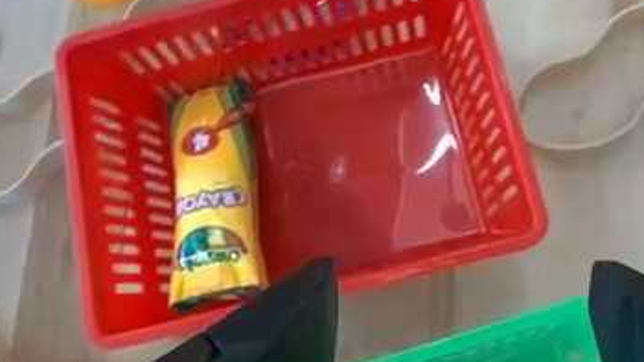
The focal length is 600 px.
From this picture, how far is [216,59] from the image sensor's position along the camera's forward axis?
246mm

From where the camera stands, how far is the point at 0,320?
0.897ft

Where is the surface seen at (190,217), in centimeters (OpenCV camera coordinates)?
(-4.6, 1.3, 22.0)

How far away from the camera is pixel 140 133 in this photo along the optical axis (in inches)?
9.98

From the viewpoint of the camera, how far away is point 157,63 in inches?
9.58

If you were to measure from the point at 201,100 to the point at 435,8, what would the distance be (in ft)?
0.33

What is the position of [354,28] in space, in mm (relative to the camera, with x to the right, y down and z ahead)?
(14, -62, 242)

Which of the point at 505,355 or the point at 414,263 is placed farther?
the point at 505,355

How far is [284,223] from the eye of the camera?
25.4 cm

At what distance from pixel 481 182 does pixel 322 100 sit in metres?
0.08

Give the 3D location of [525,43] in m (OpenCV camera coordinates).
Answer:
(0.089, -0.060, 0.251)

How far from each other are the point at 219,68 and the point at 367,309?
11.5 cm

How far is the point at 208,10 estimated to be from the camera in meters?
0.22

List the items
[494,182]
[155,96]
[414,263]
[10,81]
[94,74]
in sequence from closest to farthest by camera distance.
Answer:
1. [414,263]
2. [494,182]
3. [94,74]
4. [155,96]
5. [10,81]

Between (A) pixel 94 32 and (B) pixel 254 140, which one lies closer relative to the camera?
(A) pixel 94 32

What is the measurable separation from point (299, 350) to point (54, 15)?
27.4 cm

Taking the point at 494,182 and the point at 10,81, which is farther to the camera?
the point at 10,81

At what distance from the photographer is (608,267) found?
9.4cm

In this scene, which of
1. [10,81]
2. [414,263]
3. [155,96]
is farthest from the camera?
[10,81]

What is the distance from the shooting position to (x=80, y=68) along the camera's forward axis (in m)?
0.23

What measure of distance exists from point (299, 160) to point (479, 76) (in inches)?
3.47

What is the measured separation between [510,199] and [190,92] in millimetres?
142

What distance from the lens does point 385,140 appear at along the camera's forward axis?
25.3 cm
